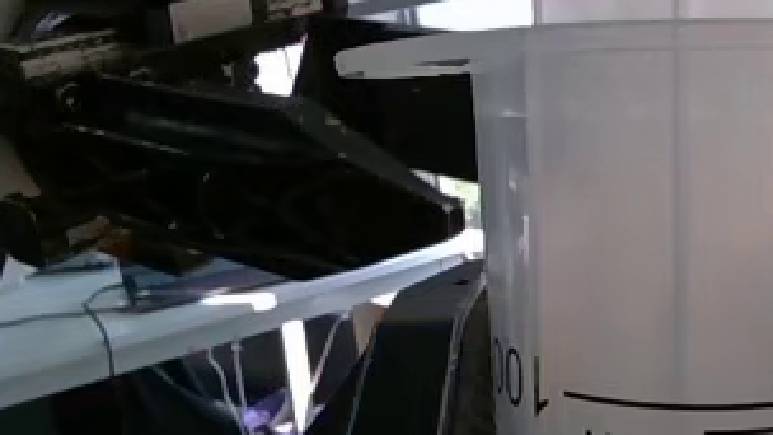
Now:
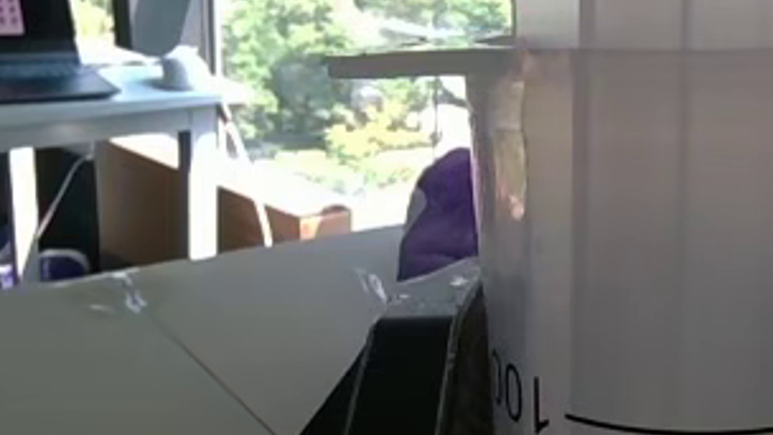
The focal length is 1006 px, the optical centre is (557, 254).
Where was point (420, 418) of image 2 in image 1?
on the gripper
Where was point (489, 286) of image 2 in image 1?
on the gripper
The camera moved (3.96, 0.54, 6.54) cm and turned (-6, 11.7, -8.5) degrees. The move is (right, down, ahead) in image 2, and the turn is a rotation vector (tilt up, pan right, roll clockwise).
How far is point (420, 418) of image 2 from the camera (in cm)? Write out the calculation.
In image 1: it moves with the camera, so can't triangulate
Estimated depth: about 7.3 cm
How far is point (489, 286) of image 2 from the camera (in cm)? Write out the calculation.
In image 1: it moves with the camera, so can't triangulate
Estimated depth: about 8.6 cm
